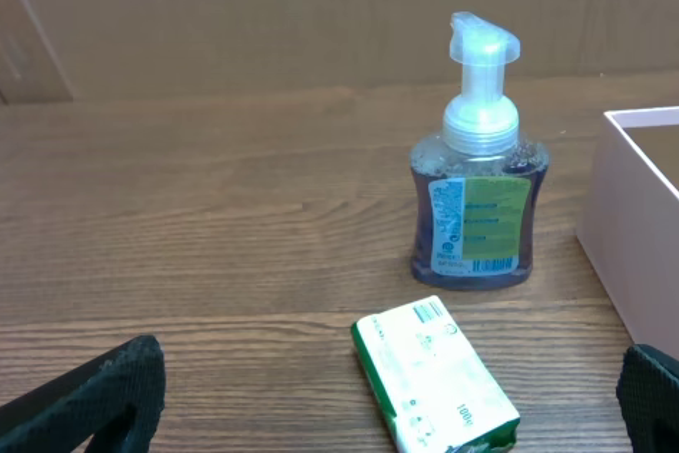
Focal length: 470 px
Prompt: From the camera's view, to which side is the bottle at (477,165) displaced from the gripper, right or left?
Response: right

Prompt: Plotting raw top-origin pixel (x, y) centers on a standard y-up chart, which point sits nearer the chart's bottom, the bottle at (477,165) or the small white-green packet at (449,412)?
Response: the bottle

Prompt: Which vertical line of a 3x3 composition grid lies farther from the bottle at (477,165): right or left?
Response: left

